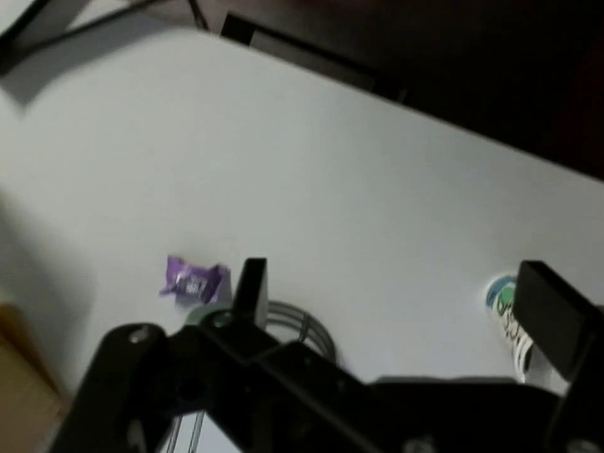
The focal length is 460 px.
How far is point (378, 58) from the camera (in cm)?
128.5
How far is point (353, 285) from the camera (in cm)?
51.1
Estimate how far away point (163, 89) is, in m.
0.437
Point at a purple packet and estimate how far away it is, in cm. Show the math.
Position in the image: (192, 280)
Opposite edges: (165, 274), (221, 285)
Apparent span = √((221 − 165)² + (285 − 274)²) = 57 px
Real span ≈ 5.8 cm
Distance = focal length × real span ÷ apparent span = 460 × 5.8 ÷ 57 = 46.8 cm
